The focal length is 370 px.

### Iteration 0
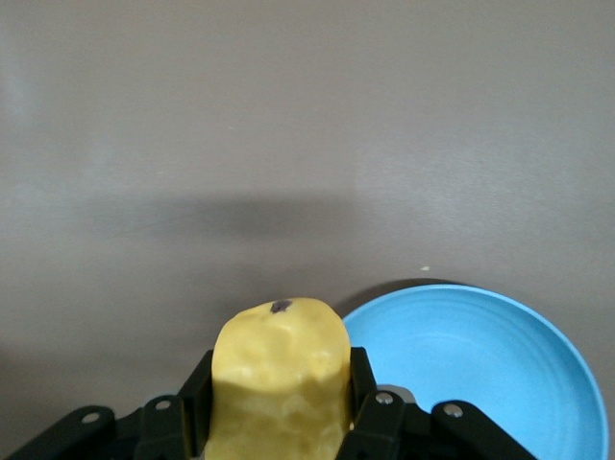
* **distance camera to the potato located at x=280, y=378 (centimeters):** 12.3
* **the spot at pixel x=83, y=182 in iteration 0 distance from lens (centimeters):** 29.5

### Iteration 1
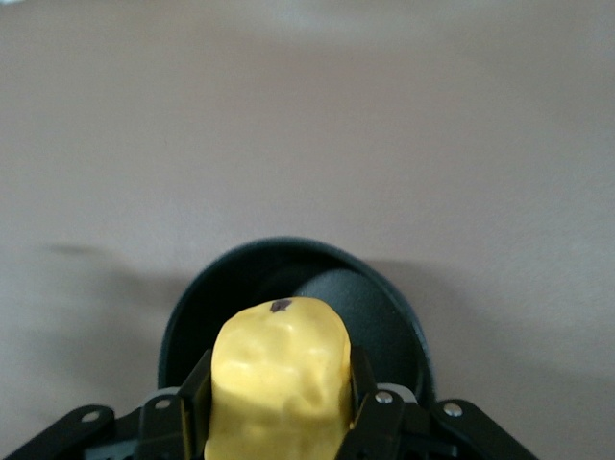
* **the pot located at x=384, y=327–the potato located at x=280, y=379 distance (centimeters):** 15.6
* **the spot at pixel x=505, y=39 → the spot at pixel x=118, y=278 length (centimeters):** 39.0
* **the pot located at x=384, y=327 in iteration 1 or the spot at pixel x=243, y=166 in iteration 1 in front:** pot located at x=384, y=327 in iteration 1
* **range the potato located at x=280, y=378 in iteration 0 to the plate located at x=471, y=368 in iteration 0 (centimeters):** 18.5
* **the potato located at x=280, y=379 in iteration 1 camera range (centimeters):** 12.3
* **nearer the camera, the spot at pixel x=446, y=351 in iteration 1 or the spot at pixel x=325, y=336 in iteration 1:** spot at pixel x=325, y=336 in iteration 1
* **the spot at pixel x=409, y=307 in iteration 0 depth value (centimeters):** 25.5
